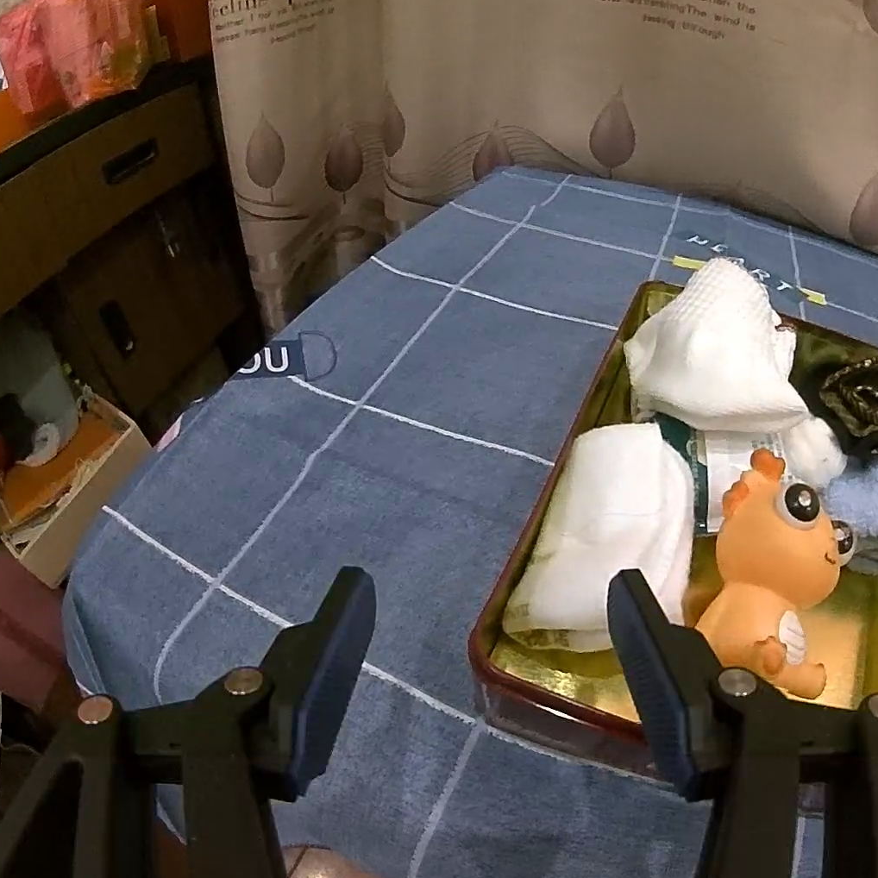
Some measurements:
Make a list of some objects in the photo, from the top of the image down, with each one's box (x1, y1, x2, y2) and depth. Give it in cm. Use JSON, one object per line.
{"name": "white towel", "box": [624, 258, 809, 434], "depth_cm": 20.0}
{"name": "white towel", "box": [503, 423, 693, 651], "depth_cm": 17.5}
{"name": "orange toy figure", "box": [696, 448, 853, 699], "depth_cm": 14.8}

